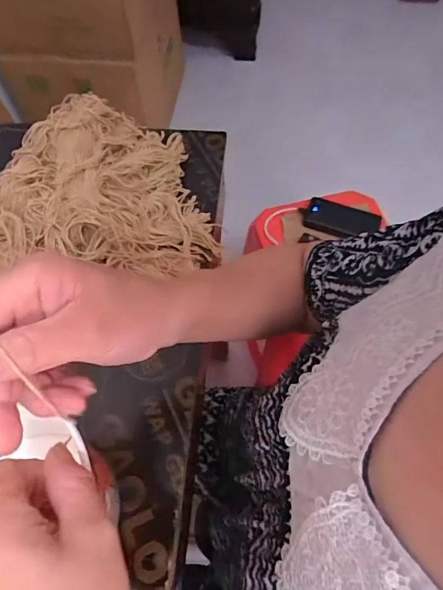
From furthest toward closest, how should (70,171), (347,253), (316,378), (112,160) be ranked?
1. (112,160)
2. (70,171)
3. (347,253)
4. (316,378)

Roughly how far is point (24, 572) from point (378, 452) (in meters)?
0.175

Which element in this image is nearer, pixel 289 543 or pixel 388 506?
pixel 388 506

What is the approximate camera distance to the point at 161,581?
32.1 centimetres

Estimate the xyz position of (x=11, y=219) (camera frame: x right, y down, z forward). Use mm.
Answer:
(-214, -77, 412)

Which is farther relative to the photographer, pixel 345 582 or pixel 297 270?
pixel 297 270

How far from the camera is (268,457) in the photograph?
0.306 meters

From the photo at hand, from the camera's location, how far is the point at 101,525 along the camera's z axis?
0.188 m

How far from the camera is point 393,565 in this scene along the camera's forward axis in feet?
0.619

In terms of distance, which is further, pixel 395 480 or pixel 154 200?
pixel 154 200

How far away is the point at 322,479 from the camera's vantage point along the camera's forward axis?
25.1cm

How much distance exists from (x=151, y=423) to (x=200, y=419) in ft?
0.744

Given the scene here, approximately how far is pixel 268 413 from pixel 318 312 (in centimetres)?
10.4

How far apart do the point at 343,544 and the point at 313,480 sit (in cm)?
4.8

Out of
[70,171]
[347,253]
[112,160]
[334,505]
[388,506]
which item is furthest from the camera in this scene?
[112,160]

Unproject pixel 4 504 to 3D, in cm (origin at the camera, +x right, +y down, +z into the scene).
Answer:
(-9.6, 9.3, 17.8)

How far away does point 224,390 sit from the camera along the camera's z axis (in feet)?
2.035

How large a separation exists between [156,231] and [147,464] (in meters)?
0.238

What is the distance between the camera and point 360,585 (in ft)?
0.653

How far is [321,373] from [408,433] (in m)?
0.086

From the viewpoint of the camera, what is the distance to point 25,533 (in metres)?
0.170

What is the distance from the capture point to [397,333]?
0.256 metres

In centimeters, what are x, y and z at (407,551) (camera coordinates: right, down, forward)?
(8.6, 11.8, 18.7)
